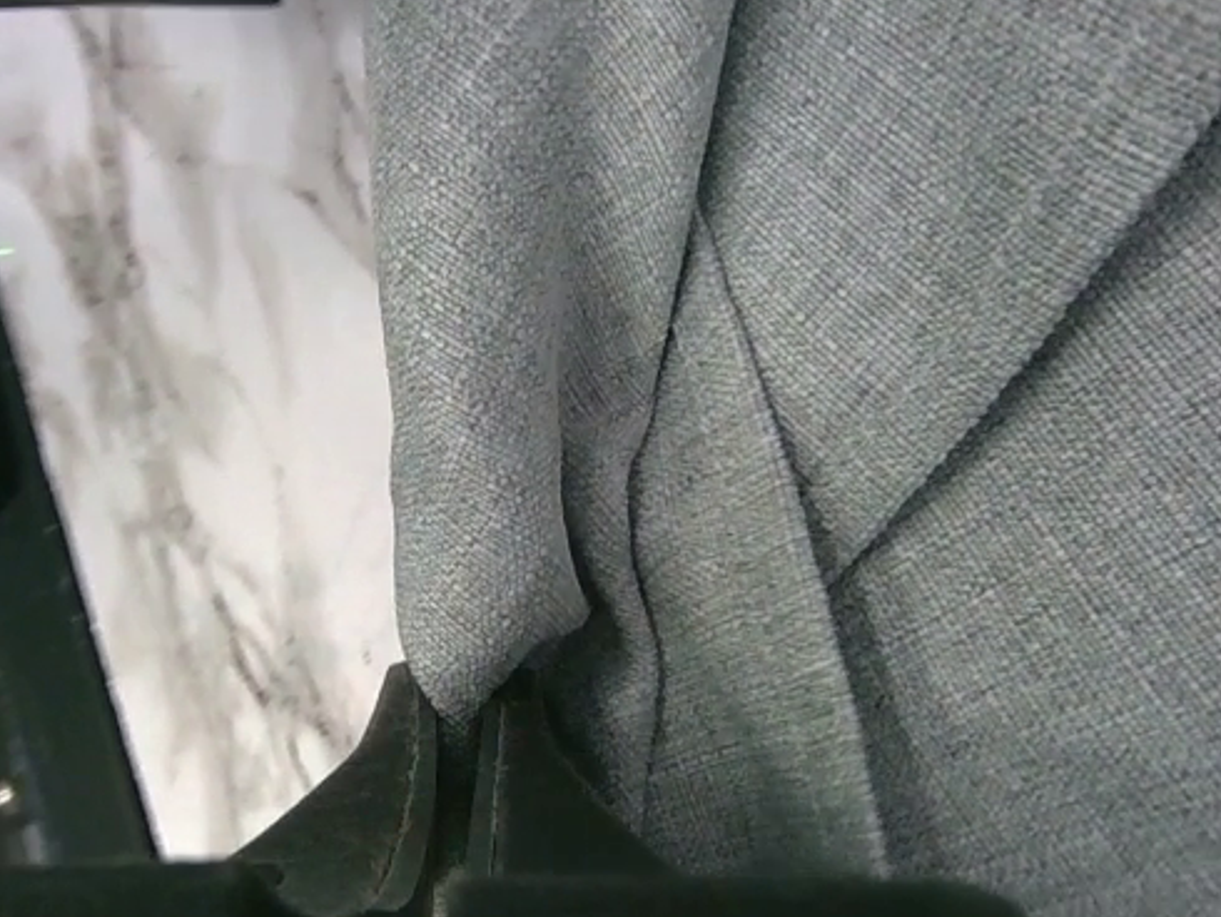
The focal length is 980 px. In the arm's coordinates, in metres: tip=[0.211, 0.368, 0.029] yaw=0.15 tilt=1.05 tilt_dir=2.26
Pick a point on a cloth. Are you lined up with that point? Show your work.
Cloth: pixel (843, 307)
Going straight down, the gripper lands at: (536, 679)
Offset right in the picture ≈ 0.054 m
Offset up in the picture ≈ 0.050 m
Picture right, in the arm's axes = (cos(yaw), sin(yaw)) = (cos(0.15), sin(0.15)) = (0.989, 0.149)
Picture up, in the arm's axes = (-sin(yaw), cos(yaw)) = (-0.149, 0.989)
Move = offset right × picture right + offset up × picture up = 0.054 × (0.989, 0.149) + 0.050 × (-0.149, 0.989) = (0.046, 0.057) m
Goal = tip + move = (0.211, 0.368) + (0.046, 0.057) = (0.257, 0.425) m
Length of the move = √(0.046² + 0.057²) = 0.073 m
Lined up (within 0.02 m)? 0.073 ≥ 0.02, so no
